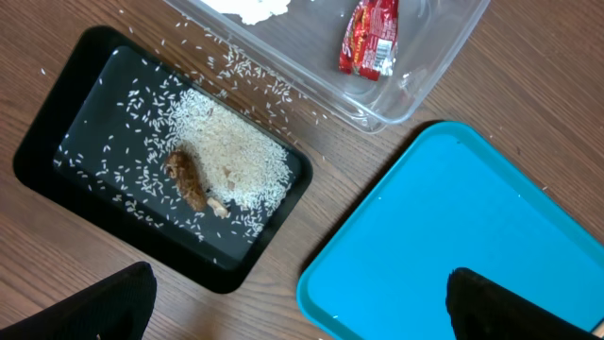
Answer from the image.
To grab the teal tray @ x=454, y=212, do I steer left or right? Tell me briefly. Going by the photo, right.
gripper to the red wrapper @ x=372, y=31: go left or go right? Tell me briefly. Looks like right.
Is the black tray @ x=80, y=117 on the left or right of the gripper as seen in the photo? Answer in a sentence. Pretty sure it's left.
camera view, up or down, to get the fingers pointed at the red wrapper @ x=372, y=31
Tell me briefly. Direction: up.
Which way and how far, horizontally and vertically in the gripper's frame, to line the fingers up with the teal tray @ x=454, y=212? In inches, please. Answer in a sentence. The in-plane displacement from the gripper axis to the teal tray @ x=454, y=212 amounts to 7 in to the right and 6 in down.
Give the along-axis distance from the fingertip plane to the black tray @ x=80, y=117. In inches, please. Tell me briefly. 10 in or so.
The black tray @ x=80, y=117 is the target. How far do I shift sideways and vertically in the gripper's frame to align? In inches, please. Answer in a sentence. Go 10 in to the left and 1 in down.
